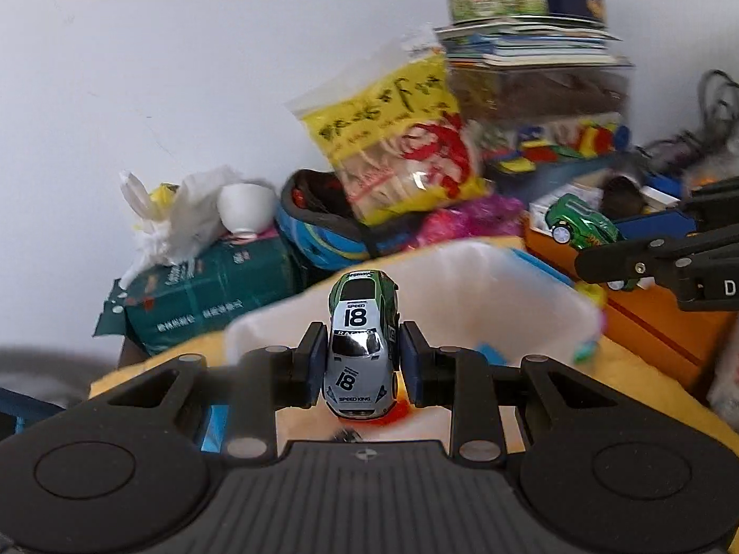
**Which side, right or left, should the arm veer to deliberately nudge the teal tissue pack?**
left

**To group a napkin with the teal tissue pack, which side of the photo, right or left, should it be placed on?**
left

